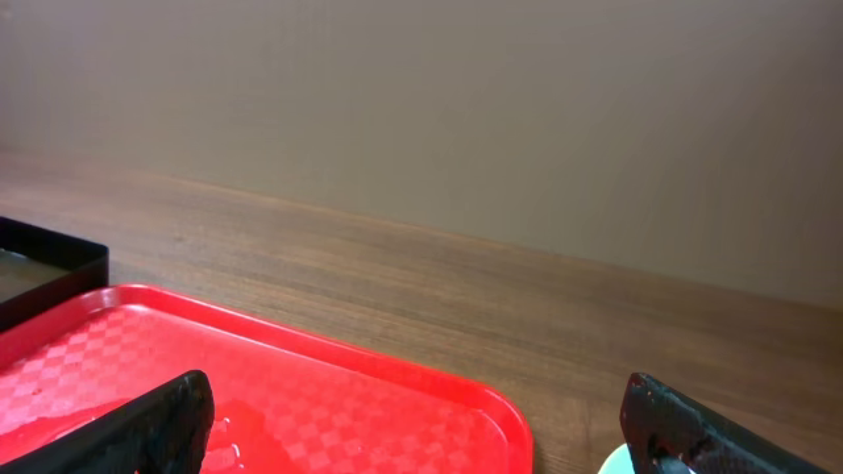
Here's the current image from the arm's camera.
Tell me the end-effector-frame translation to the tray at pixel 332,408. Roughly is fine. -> left by 7 cm, down by 18 cm, forward by 17 cm
